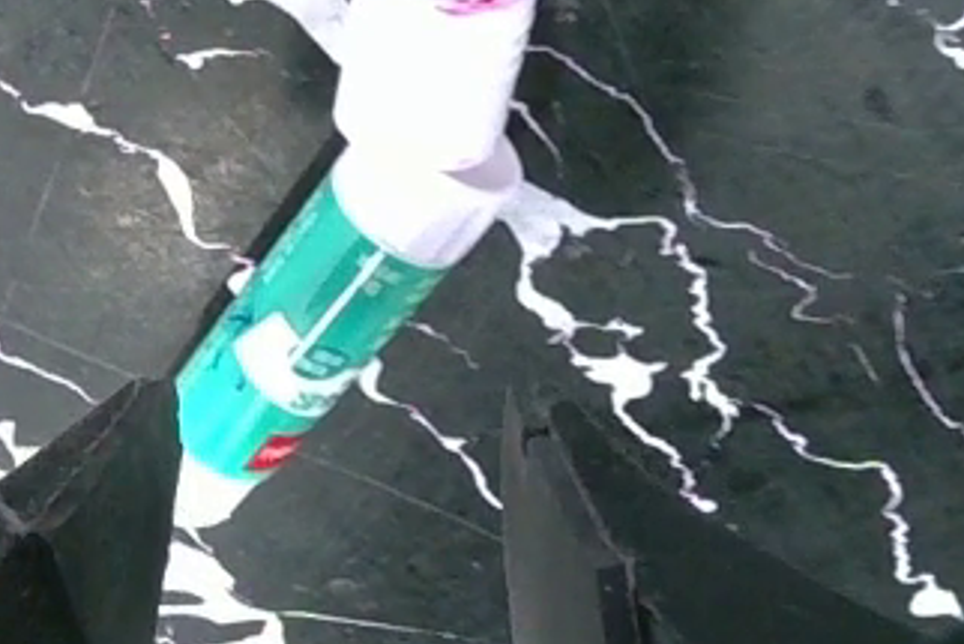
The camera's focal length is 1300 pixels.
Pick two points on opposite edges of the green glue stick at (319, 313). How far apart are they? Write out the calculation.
Physical span ≈ 1.9 cm
Endpoints: (260, 261), (370, 358)
Span in pixels = sqrt((370 - 260)^2 + (358 - 261)^2) = 147 px
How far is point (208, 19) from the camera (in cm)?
16.0
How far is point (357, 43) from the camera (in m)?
0.14
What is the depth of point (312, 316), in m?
0.16
